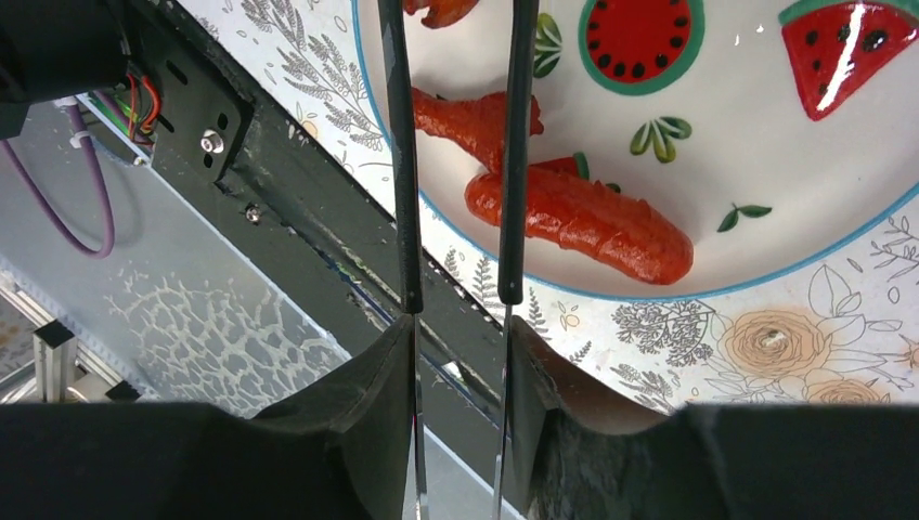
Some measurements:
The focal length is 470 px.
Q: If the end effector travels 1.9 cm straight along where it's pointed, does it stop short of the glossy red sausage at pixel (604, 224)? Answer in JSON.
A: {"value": true}
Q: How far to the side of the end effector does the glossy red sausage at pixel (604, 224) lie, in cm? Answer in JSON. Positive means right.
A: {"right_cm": 5.3}
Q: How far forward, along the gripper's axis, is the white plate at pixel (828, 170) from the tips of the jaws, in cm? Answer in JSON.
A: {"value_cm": 4.4}
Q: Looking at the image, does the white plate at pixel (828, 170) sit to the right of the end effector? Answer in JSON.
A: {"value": true}
